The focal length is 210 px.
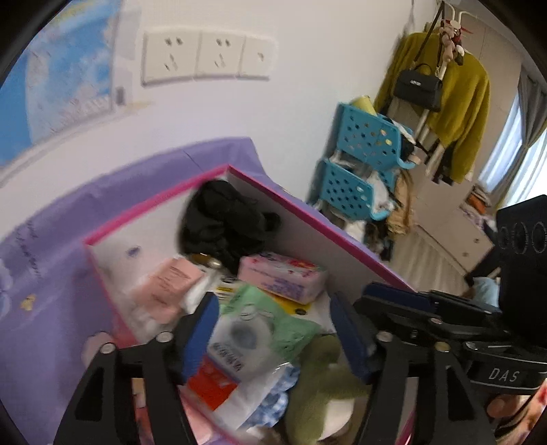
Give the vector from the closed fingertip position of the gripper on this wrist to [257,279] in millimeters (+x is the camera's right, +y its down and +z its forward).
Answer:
(-16, 1, 64)

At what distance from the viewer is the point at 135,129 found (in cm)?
23.0

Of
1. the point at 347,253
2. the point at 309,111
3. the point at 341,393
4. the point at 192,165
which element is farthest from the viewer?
the point at 309,111

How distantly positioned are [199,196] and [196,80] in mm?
219

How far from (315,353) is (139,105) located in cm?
36.0

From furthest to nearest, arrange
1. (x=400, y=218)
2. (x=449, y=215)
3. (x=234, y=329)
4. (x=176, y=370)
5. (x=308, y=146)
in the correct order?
(x=449, y=215) > (x=400, y=218) > (x=308, y=146) > (x=234, y=329) > (x=176, y=370)

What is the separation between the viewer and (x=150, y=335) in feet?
0.523

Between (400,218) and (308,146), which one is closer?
(308,146)

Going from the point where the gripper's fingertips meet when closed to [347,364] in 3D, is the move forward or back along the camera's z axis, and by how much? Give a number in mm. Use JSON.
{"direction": "back", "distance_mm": 19}

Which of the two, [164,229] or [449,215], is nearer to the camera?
[164,229]

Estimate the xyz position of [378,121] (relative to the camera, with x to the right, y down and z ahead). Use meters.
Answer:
(0.311, -0.359, 0.503)

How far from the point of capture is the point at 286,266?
0.631ft

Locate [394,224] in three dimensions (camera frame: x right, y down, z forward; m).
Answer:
(0.562, -0.080, 0.876)

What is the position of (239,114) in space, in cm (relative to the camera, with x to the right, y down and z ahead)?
(-6.8, -24.7, 35.6)

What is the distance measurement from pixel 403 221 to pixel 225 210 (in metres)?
1.015

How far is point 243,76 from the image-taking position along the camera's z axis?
11.57 inches

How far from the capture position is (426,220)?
158.0cm

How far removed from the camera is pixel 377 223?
89.2 cm

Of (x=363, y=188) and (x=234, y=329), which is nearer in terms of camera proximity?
(x=234, y=329)

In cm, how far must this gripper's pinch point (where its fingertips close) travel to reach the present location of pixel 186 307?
7.3

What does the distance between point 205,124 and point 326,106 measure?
0.395 meters

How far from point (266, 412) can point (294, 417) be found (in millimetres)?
18

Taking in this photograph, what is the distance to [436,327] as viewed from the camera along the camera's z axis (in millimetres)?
73

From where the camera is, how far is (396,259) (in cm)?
138.3

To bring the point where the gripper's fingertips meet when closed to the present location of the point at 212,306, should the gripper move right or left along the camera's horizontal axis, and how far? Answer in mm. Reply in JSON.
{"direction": "left", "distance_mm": 32}

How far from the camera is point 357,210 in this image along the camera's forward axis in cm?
71.5

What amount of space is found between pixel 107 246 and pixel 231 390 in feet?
0.510
